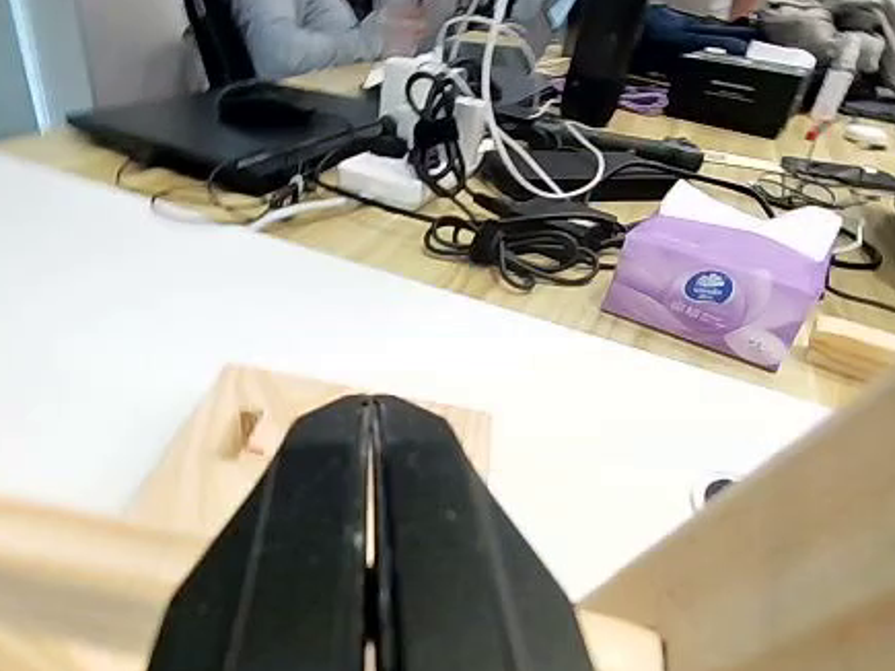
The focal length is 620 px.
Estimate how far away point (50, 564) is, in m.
0.089
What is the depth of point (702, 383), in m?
0.371
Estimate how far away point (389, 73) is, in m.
0.641
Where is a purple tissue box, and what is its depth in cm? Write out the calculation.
Pixel: (721, 287)
Edge pixels: (695, 343), (737, 229)
Size in the image = √((737 − 695)² + (343 − 229)²) = 121 px
Actual size ≈ 7.8 cm
Depth = focal length × actual size / size in the image = 620 × 7.8 / 121 = 40.0 cm
